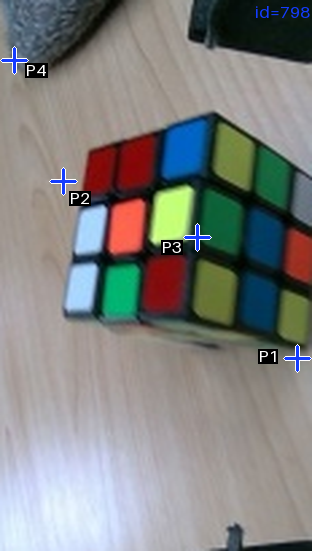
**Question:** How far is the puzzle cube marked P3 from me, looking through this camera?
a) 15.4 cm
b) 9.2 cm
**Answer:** a)

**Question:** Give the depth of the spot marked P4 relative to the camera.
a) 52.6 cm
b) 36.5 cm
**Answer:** b)

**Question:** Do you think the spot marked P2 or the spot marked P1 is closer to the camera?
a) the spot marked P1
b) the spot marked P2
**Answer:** a)

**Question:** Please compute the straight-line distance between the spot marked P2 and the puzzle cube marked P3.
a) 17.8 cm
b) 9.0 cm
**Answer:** a)

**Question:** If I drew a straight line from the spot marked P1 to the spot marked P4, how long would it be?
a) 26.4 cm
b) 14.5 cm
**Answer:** a)

